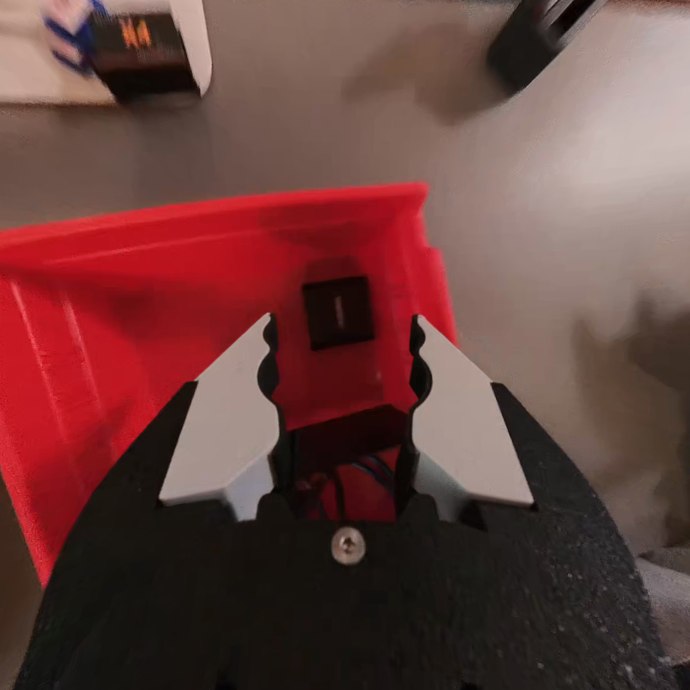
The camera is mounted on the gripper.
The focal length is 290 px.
**What depth does the camera see the black box seen at <337, 312> at? Give it in m.**
0.227

**In terms of distance from the camera, does the surface at <440, 383> exceed the red bin seen at <149, 298>?**
no

**Is the camera more than 0.62 m away from the surface at <553, 272>?**
no

**From this vantage point, how far off is the surface at <544, 36>? Give it in m.**
0.217

